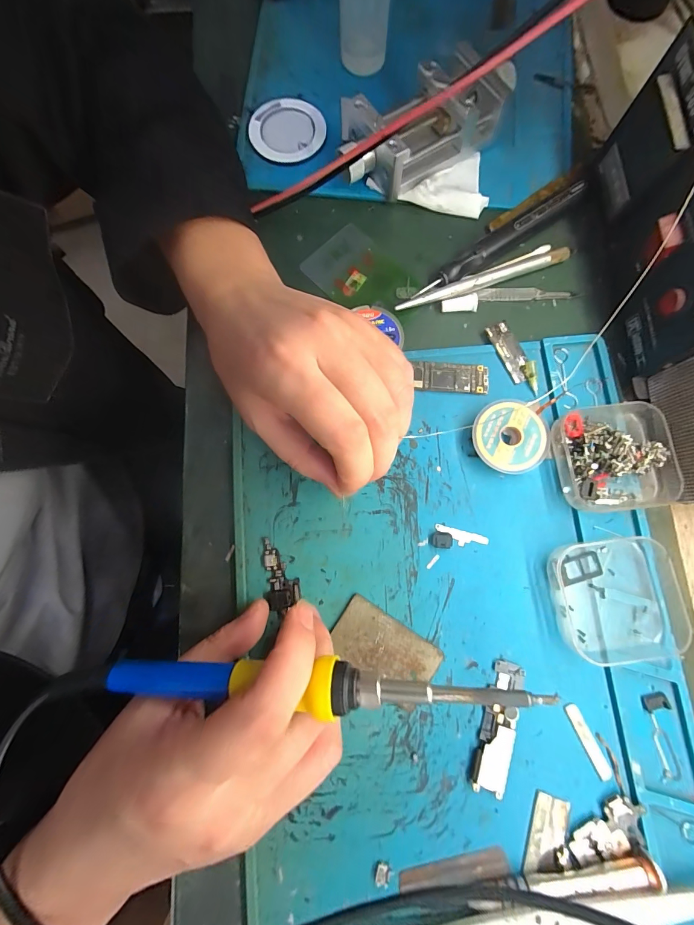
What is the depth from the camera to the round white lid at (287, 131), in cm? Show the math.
Edge pixels: (247, 131), (326, 131)
True size across the line of sight ≈ 6.0 cm
Size in pixels = 326 - 247 = 79 px
Focal length ≈ 350 px
Distance = focal length * true size / size in pixels = 350 * 6.0 / 79 = 26.6 cm
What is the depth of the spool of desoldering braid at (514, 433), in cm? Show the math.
Edge pixels: (471, 437), (547, 437)
True size across the line of sight ≈ 4.7 cm
Size in pixels = 547 - 471 = 76 px
Distance = focal length * true size / size in pixels = 350 * 4.7 / 76 = 21.6 cm
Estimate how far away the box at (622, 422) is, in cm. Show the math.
Edge pixels: (552, 454), (677, 455)
True size across the line of sight ≈ 7.4 cm
Size in pixels = sqrt((677 - 552)^2 + (455 - 454)^2) = 125 px
Distance = focal length * true size / size in pixels = 350 * 7.4 / 125 = 20.7 cm
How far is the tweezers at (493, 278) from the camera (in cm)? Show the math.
Edge pixels: (396, 311), (568, 248)
True size across the line of sight ≈ 12.6 cm
Size in pixels = sqrt((568 - 396)^2 + (311 - 248)^2) = 183 px
Distance = focal length * true size / size in pixels = 350 * 12.6 / 183 = 24.1 cm
